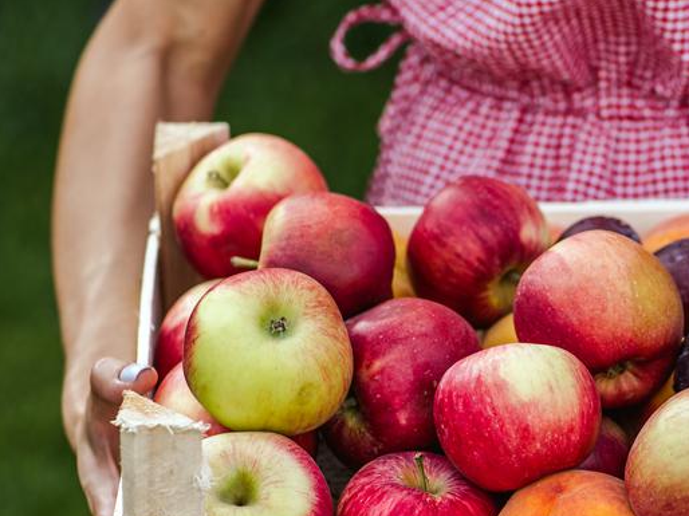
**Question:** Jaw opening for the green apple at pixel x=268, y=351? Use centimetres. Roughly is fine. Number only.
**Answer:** 7

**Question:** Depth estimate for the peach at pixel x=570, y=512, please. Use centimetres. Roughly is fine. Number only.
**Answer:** 104

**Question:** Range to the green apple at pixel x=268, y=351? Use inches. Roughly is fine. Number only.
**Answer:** 41

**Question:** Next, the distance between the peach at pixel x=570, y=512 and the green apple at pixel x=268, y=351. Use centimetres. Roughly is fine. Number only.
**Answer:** 14

